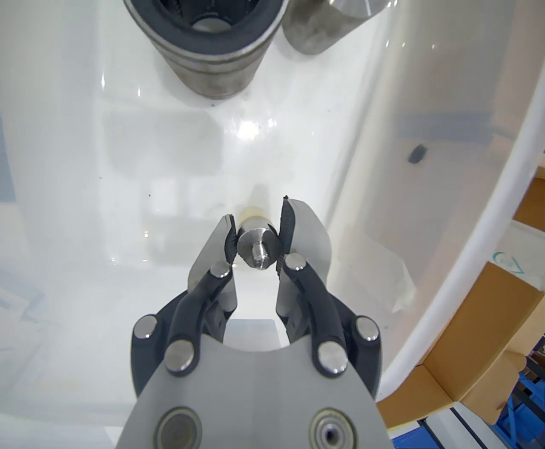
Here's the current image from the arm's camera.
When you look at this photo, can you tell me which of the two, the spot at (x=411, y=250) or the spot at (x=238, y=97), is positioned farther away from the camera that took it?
The spot at (x=238, y=97)
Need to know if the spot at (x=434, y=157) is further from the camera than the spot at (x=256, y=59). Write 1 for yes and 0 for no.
1
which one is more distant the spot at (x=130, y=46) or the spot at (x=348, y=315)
The spot at (x=130, y=46)
